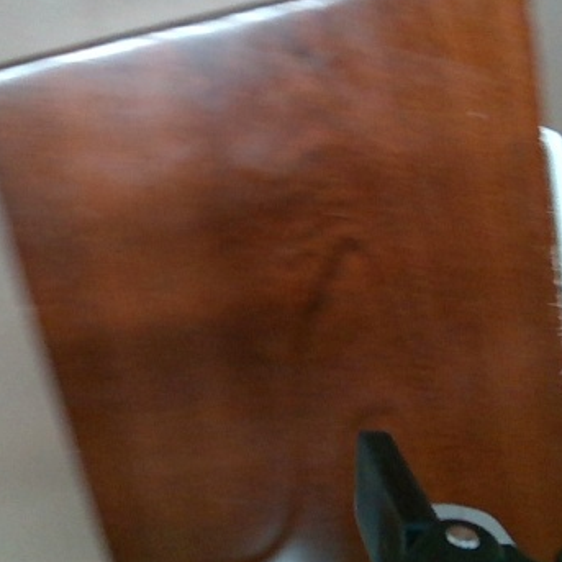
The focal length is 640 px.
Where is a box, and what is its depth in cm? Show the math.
Pixel: (302, 307)
Opposite edges: (50, 365), (553, 247)
Size in pixels = √((553 − 50)² + (365 − 247)²) = 517 px
Real size ≈ 24.7 cm
Distance = focal length × real size / size in pixels = 640 × 24.7 / 517 = 30.6 cm
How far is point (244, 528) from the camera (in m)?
0.331
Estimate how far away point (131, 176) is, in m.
0.290
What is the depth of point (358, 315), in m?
0.305
